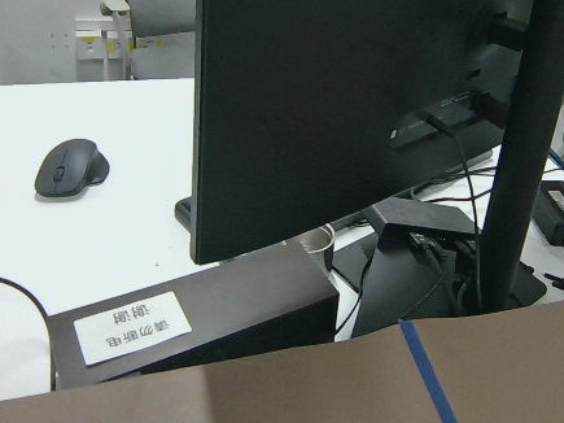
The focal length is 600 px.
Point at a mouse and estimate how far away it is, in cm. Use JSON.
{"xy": [73, 168], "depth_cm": 72.6}
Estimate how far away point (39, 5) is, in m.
2.053
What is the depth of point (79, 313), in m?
0.483
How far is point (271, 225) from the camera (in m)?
0.466
